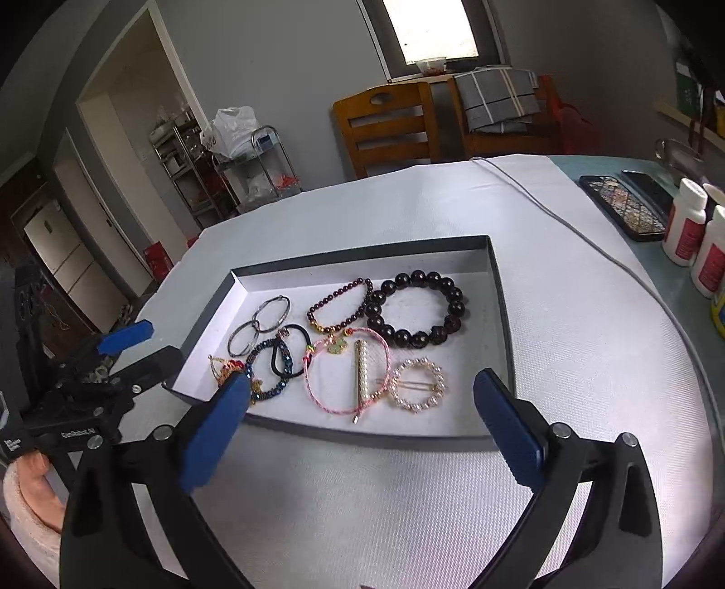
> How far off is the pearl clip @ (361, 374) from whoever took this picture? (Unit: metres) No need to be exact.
0.21 metres
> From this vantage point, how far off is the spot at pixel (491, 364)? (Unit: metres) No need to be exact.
0.18 metres
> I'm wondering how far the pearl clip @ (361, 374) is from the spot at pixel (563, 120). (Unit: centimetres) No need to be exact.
106 centimetres
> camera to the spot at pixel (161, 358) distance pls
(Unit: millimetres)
134 millimetres
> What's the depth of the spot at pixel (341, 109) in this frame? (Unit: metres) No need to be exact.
0.97 metres
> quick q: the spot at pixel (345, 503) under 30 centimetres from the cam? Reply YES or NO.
YES
